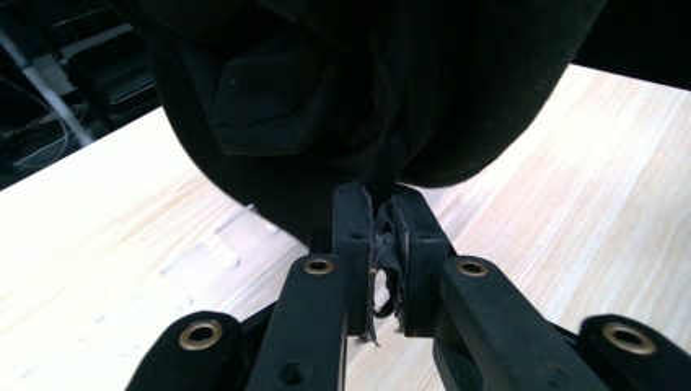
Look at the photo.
viewer distance to the point at (660, 217) = 27 cm
deeper of the point at (646, 284) and the point at (38, 82) = The point at (38, 82)
the point at (38, 82) ↔ the point at (432, 269) distance = 162 cm
sensor-to-point at (228, 276) distance = 28 cm
the point at (432, 269) observed depth = 8 cm
the point at (391, 65) / the point at (646, 284) distance = 26 cm
depth of the point at (57, 72) = 125 cm
